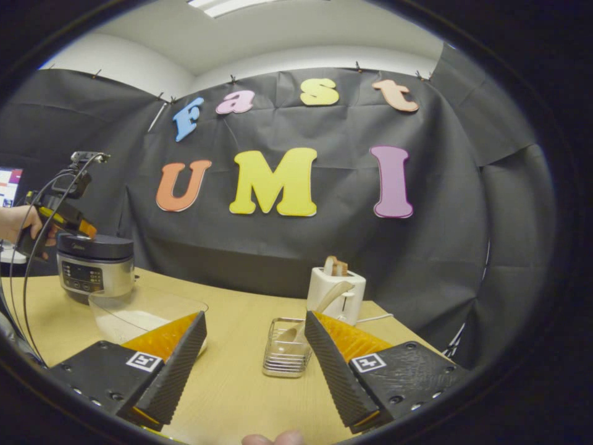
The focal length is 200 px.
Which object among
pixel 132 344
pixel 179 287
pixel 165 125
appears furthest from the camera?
pixel 165 125

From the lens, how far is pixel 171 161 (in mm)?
948

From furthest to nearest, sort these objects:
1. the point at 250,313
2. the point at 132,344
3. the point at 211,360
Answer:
the point at 250,313 > the point at 211,360 > the point at 132,344

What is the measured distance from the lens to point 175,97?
109.2 centimetres

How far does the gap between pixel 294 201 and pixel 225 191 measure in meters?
0.310

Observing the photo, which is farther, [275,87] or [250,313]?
[275,87]

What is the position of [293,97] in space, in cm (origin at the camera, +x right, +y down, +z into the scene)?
(2.4, -73.5, 87.6)

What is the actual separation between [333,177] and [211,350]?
0.737 m

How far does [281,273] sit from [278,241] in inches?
5.42

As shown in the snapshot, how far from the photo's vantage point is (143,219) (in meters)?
0.884

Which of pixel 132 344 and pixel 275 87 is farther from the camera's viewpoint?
pixel 275 87

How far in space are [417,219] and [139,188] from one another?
1432 millimetres

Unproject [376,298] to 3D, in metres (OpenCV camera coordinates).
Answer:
(0.332, 0.322, 0.710)

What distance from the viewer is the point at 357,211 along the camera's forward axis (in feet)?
2.388

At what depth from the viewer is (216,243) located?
2.631ft

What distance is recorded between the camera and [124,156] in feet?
2.926

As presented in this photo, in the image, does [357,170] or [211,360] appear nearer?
[211,360]

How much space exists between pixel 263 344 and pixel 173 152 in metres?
1.161

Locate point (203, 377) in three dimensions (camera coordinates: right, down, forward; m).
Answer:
(-0.133, 0.282, 0.206)

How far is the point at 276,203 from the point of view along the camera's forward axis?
0.794 m

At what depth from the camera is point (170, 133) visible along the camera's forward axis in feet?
3.253

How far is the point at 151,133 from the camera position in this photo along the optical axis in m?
1.009

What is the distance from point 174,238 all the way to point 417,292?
3.637 feet
